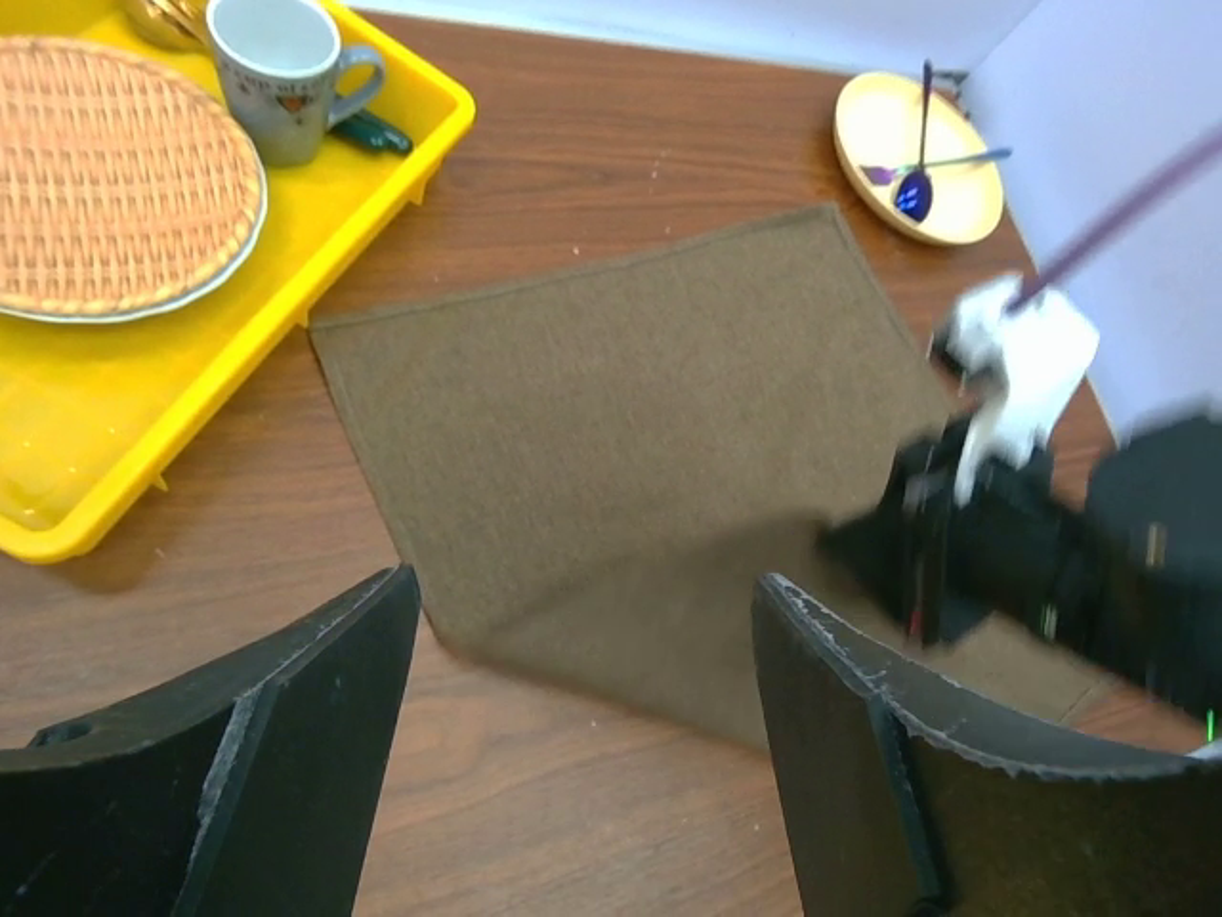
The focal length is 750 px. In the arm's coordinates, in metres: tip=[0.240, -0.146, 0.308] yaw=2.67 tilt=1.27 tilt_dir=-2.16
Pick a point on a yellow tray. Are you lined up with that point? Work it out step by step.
Yellow tray: pixel (104, 402)
Going straight down, the gripper lands at: (413, 712)
Gap right in the picture ≈ -0.181 m
Gap up in the picture ≈ 0.152 m
Picture right, in the arm's axes = (cos(yaw), sin(yaw)) = (cos(2.67), sin(2.67)) = (-0.891, 0.454)
Picture up, in the arm's axes = (-sin(yaw), cos(yaw)) = (-0.454, -0.891)
Move = gap right × picture right + gap up × picture up = -0.181 × (-0.891, 0.454) + 0.152 × (-0.454, -0.891) = (0.092, -0.218) m
Goal = tip + move = (0.240, -0.146) + (0.092, -0.218) = (0.332, -0.364) m
Distance to move = √(0.092² + (-0.218)²) = 0.237 m
Lined up (within 0.02 m)? 0.237 ≥ 0.02, so no
